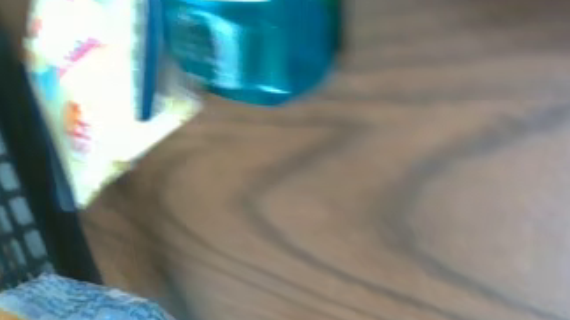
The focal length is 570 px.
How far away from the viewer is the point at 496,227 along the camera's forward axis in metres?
0.195

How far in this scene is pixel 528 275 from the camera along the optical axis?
19.3cm

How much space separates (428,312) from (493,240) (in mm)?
48

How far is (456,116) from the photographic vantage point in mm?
192

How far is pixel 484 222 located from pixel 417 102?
0.146 ft

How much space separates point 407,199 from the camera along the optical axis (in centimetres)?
22.0

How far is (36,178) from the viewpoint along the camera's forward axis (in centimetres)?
52.9

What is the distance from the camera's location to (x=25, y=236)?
0.519 metres

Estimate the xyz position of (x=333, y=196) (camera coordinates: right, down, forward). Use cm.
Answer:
(1.9, 1.6, 24.9)

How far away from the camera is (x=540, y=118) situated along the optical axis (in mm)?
173

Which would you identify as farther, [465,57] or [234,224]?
[234,224]

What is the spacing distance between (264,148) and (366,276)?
0.075m

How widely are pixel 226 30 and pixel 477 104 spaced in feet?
0.278

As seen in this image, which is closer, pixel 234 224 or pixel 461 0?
pixel 461 0

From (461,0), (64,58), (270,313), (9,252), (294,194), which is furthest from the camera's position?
(9,252)

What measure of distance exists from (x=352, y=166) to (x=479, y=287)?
0.207 feet

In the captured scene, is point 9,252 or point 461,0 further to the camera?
point 9,252

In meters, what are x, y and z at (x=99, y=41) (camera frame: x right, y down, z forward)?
(-0.092, -0.059, 0.276)

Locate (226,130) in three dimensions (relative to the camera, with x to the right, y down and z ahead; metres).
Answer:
(-0.031, -0.015, 0.294)

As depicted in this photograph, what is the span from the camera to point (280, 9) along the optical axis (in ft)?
0.636

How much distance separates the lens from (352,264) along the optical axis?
0.256 m

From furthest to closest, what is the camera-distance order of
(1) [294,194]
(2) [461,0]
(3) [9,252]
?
(3) [9,252] → (1) [294,194] → (2) [461,0]

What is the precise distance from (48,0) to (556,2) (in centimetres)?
25.1
